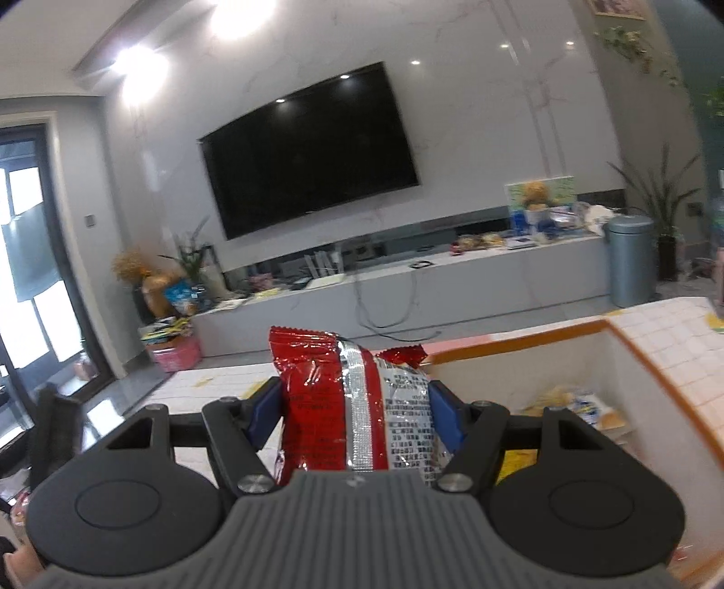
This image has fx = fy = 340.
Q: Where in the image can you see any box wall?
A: (520, 344)
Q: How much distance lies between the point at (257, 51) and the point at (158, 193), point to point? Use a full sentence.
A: The point at (257, 51) and the point at (158, 193) sit about 1.18 m from each other.
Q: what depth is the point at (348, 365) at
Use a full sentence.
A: Measured from the camera, the point at (348, 365) is 0.13 m away.
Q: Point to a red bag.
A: (316, 398)
